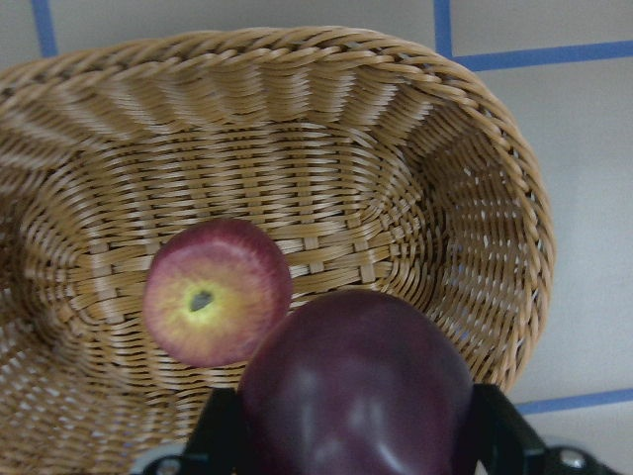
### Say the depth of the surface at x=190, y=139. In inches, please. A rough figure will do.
around 11 in

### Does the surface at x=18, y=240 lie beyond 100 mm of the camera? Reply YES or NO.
YES

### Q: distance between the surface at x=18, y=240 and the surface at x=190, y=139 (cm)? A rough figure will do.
around 12 cm

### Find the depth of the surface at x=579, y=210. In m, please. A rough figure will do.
around 0.31 m

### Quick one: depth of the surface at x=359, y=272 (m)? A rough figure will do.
around 0.30 m

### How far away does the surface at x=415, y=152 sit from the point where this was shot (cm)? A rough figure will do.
around 28 cm

